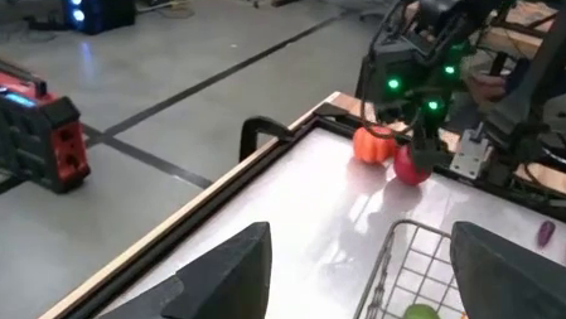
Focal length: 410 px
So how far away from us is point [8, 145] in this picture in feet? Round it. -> 6 ft
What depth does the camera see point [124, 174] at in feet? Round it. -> 7 ft
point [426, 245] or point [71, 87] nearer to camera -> point [426, 245]
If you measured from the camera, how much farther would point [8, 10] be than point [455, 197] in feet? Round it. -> 9 ft
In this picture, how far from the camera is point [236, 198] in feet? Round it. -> 2 ft
